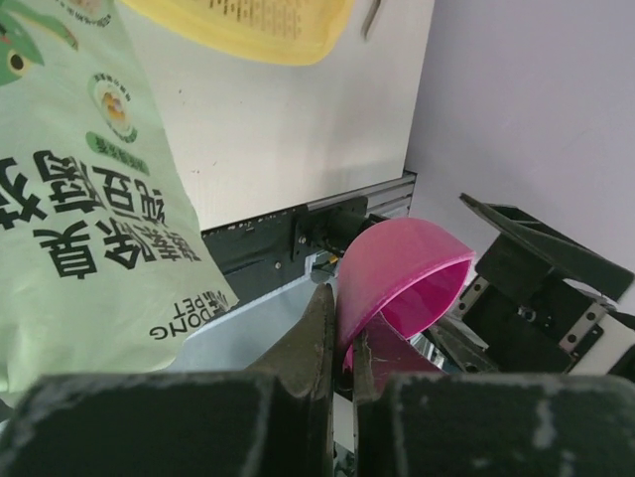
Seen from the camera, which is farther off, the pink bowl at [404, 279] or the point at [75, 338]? the point at [75, 338]
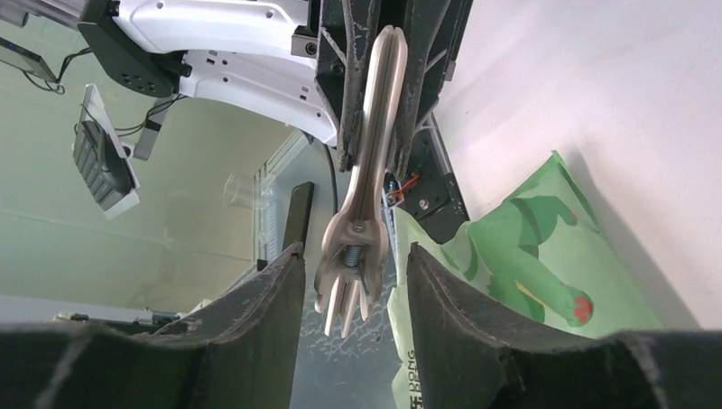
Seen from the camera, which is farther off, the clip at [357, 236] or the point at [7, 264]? the point at [7, 264]
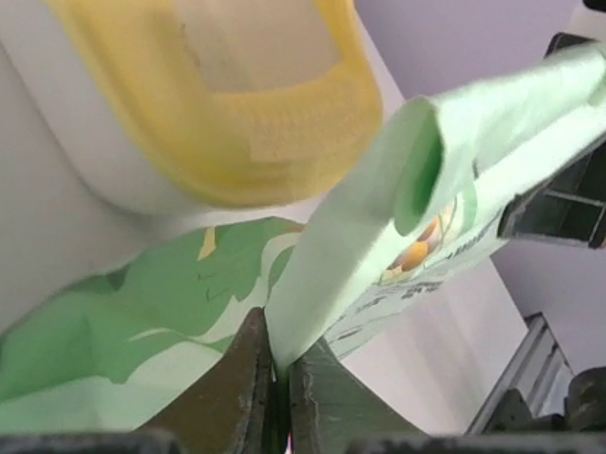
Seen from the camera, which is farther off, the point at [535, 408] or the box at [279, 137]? the point at [535, 408]
